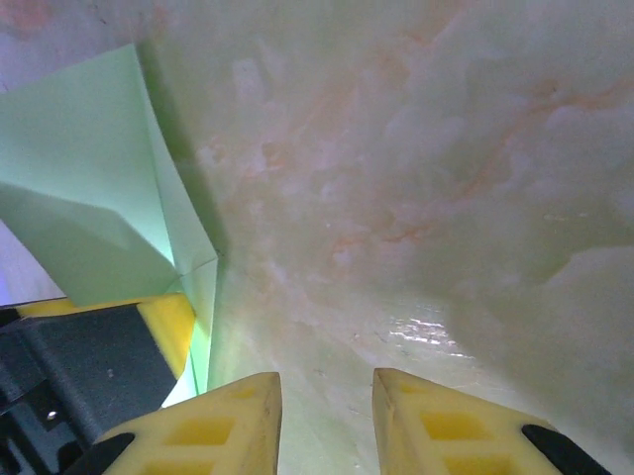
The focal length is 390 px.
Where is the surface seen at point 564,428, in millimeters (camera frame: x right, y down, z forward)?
(56, 44, 88)

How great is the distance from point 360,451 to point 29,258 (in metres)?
0.427

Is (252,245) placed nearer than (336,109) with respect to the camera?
No

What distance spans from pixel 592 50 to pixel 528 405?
0.255 ft

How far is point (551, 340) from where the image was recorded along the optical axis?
85mm

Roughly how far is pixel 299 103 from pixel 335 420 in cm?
11.1

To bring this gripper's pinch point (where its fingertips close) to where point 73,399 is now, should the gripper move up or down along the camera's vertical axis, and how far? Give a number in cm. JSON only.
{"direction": "down", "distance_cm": 1.8}

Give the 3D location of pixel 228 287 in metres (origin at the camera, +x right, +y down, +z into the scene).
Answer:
(-0.039, 0.021, 0.165)

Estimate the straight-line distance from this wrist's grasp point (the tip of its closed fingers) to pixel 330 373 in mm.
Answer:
45

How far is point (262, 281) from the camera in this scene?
14.8 centimetres

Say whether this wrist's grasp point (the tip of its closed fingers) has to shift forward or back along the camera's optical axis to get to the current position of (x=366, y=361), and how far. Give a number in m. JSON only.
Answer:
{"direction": "forward", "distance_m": 0.030}

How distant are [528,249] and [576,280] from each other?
1.1cm

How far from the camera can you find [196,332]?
19.0 centimetres

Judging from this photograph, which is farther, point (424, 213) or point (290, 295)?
point (290, 295)

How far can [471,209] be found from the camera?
0.089m

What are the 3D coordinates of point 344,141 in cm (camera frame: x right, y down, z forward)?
(0.7, -2.7, 10.8)

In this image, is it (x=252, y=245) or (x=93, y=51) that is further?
(x=93, y=51)

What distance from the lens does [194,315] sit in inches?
7.25

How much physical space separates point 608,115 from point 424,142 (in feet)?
0.118

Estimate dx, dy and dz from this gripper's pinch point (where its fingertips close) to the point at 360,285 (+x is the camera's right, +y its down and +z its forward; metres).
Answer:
(0.010, -0.022, 0.024)

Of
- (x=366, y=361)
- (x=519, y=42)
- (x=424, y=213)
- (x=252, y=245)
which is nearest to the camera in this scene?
(x=519, y=42)

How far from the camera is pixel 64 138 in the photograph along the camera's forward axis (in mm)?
185

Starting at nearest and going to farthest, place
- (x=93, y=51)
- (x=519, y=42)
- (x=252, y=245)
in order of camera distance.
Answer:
(x=519, y=42), (x=252, y=245), (x=93, y=51)

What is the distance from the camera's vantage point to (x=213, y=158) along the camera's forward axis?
0.149m

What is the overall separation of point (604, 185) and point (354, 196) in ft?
0.192

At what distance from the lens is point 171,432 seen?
0.066m

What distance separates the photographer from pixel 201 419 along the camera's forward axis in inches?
2.80
